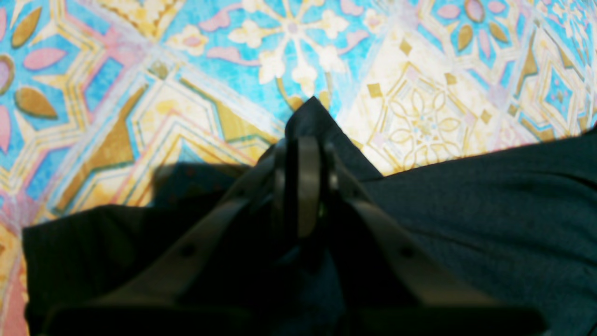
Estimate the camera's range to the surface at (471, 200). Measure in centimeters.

about 13.5cm

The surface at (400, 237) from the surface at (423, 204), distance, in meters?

about 0.068m

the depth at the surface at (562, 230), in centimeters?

about 14.7cm

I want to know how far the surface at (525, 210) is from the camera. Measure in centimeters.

about 14.2cm

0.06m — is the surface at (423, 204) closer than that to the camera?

no

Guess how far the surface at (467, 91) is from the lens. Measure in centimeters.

about 15.2cm

